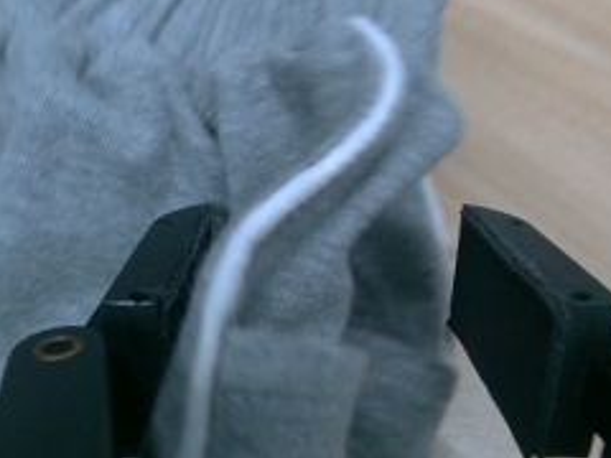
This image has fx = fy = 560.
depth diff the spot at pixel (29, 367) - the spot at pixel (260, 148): -0.035 metres
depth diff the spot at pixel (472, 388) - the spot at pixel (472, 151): -0.024 metres
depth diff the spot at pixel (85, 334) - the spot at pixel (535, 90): -0.095 metres
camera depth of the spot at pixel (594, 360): 0.071 metres
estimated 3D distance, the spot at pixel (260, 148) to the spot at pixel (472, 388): 0.076 metres
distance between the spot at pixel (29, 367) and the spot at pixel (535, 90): 0.151 metres
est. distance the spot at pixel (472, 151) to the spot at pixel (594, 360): 0.091 metres
